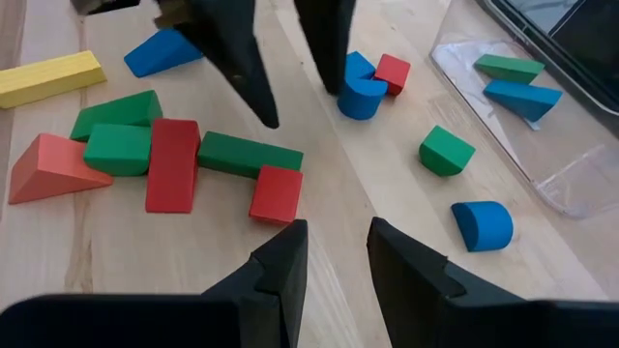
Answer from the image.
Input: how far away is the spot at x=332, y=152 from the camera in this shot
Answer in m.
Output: I'd estimate 0.260 metres.
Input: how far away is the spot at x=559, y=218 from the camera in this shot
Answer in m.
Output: I'd estimate 0.261 metres.
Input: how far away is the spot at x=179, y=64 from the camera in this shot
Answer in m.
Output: I'd estimate 0.286 metres.
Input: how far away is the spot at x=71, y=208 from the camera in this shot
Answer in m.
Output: I'd estimate 0.202 metres.
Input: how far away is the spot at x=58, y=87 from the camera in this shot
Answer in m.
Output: I'd estimate 0.243 metres.
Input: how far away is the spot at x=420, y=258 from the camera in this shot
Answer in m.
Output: I'd estimate 0.075 metres.
